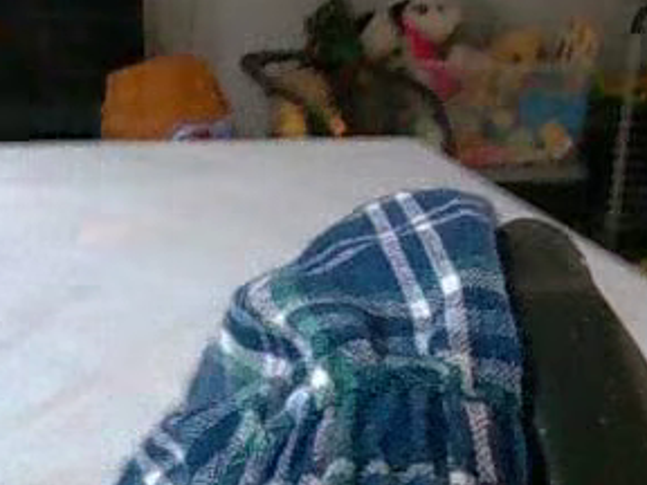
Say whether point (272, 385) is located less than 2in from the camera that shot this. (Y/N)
N

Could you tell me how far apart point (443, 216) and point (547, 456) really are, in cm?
3.4cm

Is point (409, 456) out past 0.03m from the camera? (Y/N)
Y

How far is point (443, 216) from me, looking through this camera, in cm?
9.3cm

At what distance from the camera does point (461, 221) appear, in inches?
3.6in

